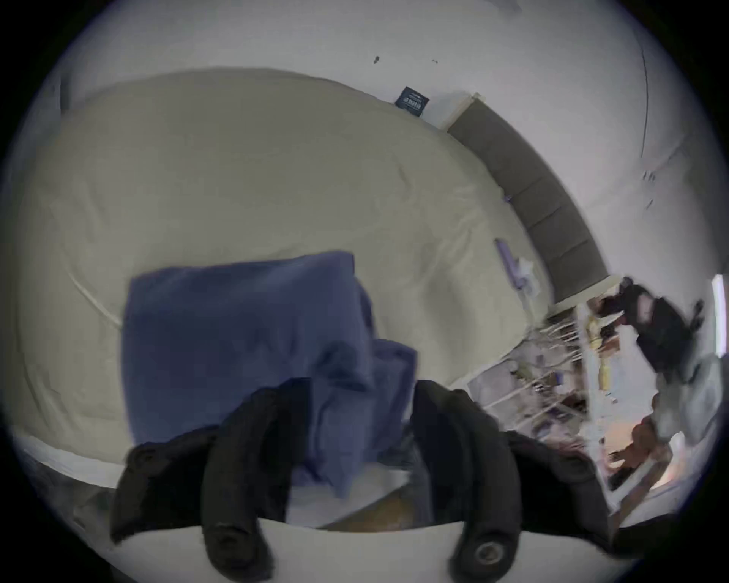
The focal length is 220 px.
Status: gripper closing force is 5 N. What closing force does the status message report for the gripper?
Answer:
The reported closing force is 5 N.
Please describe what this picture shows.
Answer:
A wide-angle view shows a dark two-fingered gripper over a partly folded piece of fabric on a bed with a pale cover, with a grey headboard and a cluttered area to the right.
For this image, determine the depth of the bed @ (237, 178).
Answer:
223 millimetres.
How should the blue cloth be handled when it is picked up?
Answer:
Pinch an edge and lift gently.
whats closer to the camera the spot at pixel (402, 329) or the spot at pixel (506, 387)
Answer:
The spot at pixel (402, 329).
